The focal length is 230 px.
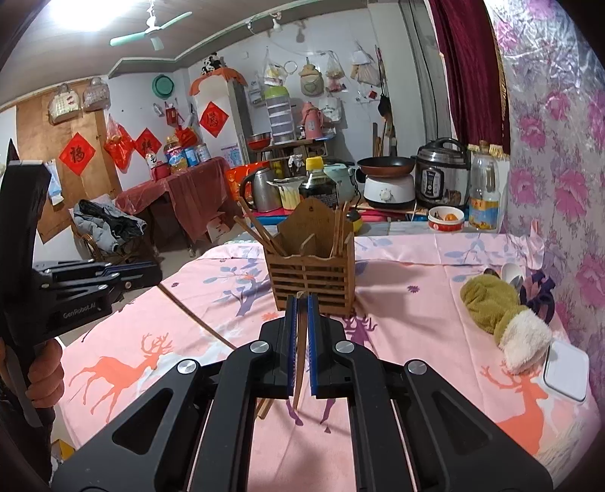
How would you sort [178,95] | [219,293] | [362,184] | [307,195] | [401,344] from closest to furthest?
[401,344]
[307,195]
[219,293]
[362,184]
[178,95]

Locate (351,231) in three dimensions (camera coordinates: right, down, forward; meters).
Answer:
(0.083, -0.018, 0.392)

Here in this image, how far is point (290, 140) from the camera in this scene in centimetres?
214.8

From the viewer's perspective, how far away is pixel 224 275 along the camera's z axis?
597 millimetres

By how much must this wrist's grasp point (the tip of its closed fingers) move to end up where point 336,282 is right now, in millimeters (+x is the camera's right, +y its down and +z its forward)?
(53, 28, 241)

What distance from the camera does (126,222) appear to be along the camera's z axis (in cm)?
150.7

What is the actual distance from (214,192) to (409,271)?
2005 mm

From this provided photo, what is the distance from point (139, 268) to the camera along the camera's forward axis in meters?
0.158

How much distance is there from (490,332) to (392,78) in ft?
7.432

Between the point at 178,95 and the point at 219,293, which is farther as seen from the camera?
the point at 178,95

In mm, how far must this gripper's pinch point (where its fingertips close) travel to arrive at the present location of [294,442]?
199

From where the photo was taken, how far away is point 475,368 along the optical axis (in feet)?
0.716

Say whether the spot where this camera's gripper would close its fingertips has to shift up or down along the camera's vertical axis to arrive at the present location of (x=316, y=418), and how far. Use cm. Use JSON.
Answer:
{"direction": "down", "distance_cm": 17.3}

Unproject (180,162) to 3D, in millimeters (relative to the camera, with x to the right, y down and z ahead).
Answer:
(-1035, -670, 1699)

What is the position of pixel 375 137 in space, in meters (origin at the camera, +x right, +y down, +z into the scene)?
(0.756, -1.091, 2.172)

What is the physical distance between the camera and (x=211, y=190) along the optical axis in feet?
6.666

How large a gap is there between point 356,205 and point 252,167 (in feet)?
4.646

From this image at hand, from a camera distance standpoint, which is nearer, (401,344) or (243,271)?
(401,344)

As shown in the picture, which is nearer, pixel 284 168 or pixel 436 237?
pixel 436 237

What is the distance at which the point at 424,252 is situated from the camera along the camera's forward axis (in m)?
0.531

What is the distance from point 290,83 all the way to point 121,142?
1.987 metres

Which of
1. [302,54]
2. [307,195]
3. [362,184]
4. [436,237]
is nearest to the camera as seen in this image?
[307,195]

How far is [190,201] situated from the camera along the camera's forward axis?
1.773 metres

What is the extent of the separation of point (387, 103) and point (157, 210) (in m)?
2.651

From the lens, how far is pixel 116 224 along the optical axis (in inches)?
56.79

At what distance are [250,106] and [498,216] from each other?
2.685 m

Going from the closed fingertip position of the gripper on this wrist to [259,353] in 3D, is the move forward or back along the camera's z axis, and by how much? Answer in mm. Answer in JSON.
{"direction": "back", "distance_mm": 57}
